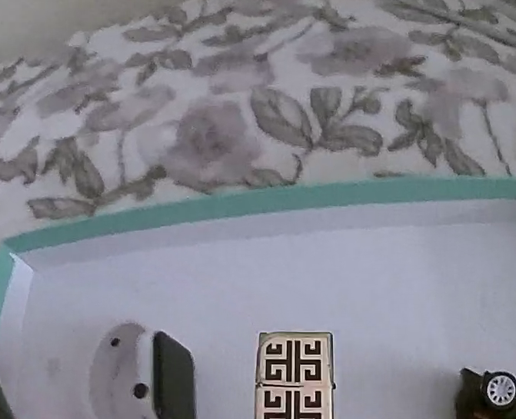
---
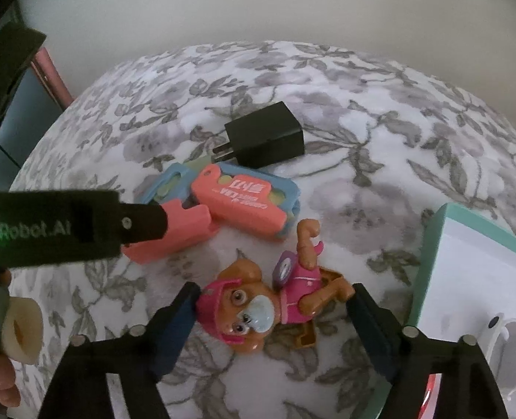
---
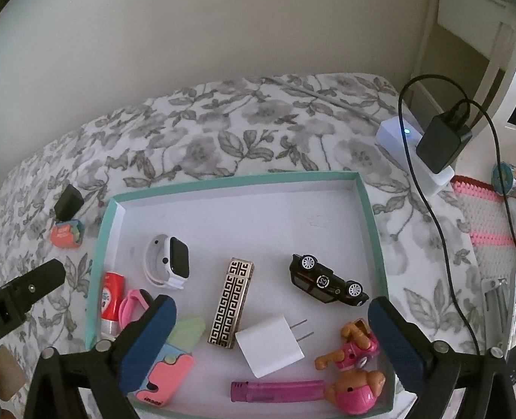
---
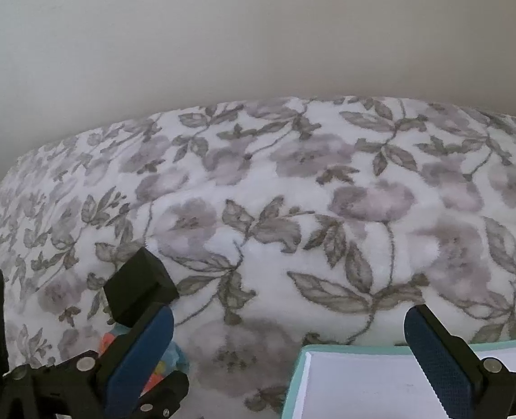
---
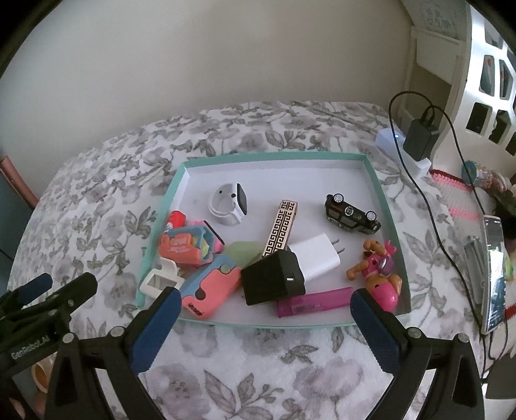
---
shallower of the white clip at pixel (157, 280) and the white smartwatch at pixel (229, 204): The white clip.
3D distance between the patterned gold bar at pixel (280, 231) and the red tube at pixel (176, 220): 136 millimeters.
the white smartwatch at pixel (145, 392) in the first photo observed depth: 156 millimeters.
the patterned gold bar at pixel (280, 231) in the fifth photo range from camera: 228 millimeters.
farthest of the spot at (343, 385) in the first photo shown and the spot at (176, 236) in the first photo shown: The spot at (176, 236) in the first photo shown.
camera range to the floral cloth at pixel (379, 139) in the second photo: 166 millimeters.
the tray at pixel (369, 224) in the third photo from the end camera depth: 202 millimeters.
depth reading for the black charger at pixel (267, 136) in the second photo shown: 153 millimeters.
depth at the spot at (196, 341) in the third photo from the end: 181 millimeters.
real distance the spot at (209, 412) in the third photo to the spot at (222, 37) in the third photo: 566 millimeters.
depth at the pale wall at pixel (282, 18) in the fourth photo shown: 281 millimeters.
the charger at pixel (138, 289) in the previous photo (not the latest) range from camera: 185 millimeters.
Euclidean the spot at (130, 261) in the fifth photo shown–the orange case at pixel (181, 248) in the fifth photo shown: 127 millimeters.
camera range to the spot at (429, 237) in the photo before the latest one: 171 millimeters.
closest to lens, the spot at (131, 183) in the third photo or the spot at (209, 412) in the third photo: The spot at (209, 412) in the third photo.
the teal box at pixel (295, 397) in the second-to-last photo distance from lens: 121 millimeters.
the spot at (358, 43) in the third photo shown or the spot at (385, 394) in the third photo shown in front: The spot at (385, 394) in the third photo shown.
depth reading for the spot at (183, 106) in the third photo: 376 millimeters.
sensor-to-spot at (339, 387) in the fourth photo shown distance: 138 millimeters.
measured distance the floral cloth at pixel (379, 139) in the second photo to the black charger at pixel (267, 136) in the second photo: 95 millimeters.
